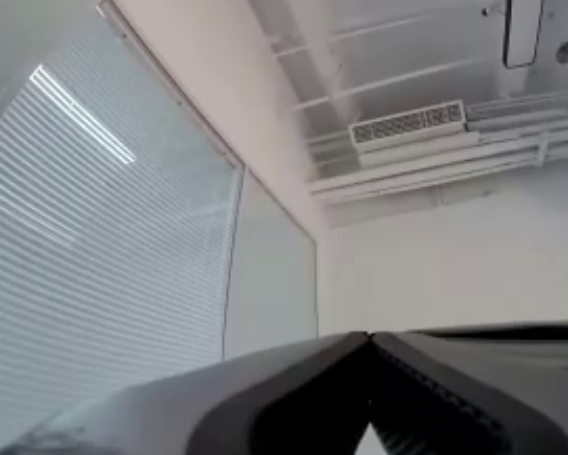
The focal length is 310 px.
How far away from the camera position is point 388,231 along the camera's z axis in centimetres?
263.5

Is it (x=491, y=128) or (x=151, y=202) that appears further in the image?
(x=491, y=128)

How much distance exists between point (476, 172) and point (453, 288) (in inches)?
38.88

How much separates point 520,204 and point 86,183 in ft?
9.72

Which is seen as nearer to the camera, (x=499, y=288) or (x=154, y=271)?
(x=154, y=271)

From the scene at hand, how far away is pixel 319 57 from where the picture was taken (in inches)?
81.25

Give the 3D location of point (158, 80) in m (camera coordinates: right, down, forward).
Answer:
(-0.525, -0.563, 1.183)

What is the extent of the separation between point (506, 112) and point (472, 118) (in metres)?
0.32

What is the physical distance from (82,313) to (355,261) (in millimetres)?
2107

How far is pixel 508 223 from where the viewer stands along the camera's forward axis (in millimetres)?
2263

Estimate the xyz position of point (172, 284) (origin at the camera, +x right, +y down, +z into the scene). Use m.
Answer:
(-0.412, 0.213, 1.205)

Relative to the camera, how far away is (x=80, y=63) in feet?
2.81

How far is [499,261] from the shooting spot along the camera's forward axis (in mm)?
2188

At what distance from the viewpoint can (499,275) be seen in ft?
7.06

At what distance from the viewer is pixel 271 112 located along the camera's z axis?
209.9cm

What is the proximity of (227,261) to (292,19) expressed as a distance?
5.453 ft

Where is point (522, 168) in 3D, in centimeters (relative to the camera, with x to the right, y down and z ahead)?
(220.1, -48.1, 237.3)

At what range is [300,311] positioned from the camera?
7.248 feet

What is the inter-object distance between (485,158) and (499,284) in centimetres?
103.4

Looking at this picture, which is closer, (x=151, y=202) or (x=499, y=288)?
(x=151, y=202)

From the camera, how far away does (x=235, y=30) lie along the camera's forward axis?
1719mm
